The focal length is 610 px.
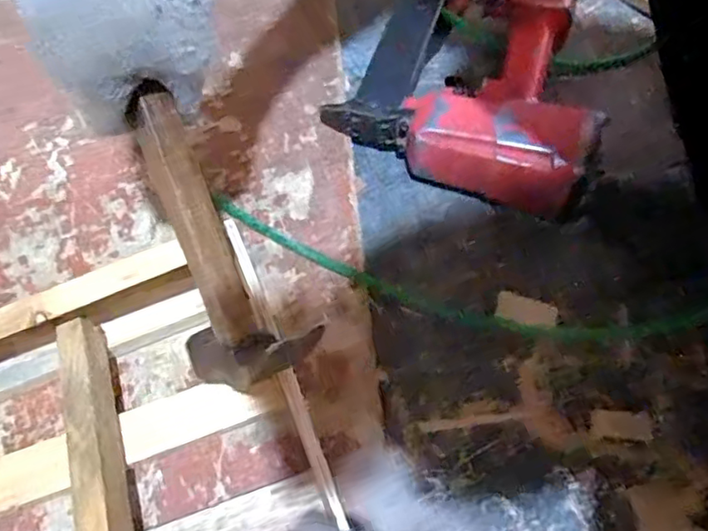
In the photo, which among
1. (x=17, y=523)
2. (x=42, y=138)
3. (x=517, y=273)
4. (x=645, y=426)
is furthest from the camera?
(x=42, y=138)

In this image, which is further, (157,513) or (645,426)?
(645,426)

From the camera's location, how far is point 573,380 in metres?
0.46

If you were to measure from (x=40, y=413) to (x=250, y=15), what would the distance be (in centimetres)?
44.1

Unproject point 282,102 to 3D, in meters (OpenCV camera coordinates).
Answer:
(-0.069, -0.156, 0.573)

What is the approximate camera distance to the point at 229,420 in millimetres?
405

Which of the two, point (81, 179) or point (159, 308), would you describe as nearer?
point (159, 308)

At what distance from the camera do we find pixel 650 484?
0.43m

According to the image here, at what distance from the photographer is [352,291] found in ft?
1.55

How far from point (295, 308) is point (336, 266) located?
48 millimetres

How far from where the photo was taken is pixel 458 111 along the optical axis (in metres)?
0.51

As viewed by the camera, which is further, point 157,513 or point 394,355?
point 394,355

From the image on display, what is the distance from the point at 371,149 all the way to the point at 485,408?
25.3 centimetres

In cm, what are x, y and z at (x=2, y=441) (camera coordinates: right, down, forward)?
(-24.5, 12.2, 41.0)

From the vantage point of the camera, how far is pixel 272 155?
1.776 feet

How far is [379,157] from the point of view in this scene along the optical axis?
1.838 feet

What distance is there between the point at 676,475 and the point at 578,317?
12.4 centimetres

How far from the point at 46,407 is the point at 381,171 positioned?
0.33m

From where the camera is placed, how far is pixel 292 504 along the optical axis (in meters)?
0.37

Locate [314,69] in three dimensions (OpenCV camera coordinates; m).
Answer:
(-0.040, -0.195, 0.599)

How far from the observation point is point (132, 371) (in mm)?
437

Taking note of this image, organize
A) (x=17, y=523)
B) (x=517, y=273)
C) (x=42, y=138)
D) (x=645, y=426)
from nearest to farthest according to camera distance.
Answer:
(x=17, y=523) < (x=645, y=426) < (x=517, y=273) < (x=42, y=138)
